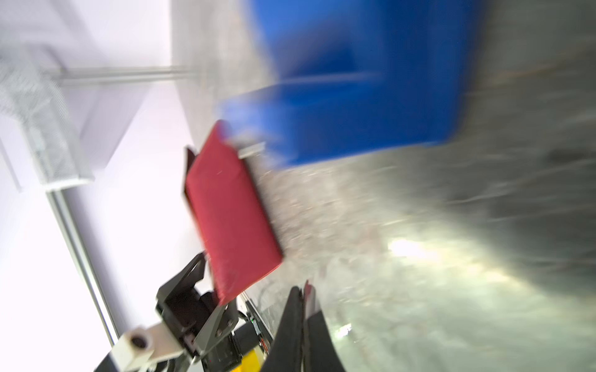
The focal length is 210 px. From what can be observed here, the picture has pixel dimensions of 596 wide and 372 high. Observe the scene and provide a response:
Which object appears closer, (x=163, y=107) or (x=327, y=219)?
(x=327, y=219)

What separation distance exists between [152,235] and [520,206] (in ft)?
2.918

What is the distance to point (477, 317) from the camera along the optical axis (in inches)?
3.41

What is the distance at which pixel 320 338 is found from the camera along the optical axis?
6.3cm

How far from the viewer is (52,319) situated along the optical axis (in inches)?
23.35

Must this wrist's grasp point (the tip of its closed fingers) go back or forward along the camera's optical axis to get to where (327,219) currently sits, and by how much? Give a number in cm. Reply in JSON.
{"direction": "forward", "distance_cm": 6.4}

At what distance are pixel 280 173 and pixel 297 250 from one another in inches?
3.21

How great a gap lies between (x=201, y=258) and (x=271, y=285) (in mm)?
123

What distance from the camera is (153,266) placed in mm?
718

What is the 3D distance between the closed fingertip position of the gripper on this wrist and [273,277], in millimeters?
260

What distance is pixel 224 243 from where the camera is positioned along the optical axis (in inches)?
9.36

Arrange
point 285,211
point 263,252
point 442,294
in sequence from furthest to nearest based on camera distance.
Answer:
point 263,252
point 285,211
point 442,294

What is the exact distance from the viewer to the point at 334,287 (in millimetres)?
179

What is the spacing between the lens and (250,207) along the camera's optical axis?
0.257 meters

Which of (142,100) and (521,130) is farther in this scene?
(142,100)

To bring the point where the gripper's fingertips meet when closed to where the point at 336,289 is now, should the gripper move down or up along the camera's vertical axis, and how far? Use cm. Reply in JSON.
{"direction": "down", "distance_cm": 3.7}

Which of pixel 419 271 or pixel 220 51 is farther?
pixel 220 51

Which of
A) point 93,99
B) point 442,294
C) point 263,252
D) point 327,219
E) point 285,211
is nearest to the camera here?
point 442,294

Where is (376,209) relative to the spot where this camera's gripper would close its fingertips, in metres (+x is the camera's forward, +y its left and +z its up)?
(0.022, -0.043, 0.035)

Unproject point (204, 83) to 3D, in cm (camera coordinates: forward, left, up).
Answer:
(37.0, 17.2, 15.9)

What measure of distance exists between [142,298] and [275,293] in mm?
633

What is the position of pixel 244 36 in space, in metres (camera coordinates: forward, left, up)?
(0.193, 0.053, 0.123)

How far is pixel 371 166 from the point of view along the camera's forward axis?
0.111 m

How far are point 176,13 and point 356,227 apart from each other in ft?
1.664

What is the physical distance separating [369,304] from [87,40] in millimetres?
775

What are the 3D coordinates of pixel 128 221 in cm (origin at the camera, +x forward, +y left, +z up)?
(68.7, 57.0, -13.1)

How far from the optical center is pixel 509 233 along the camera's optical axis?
70 millimetres
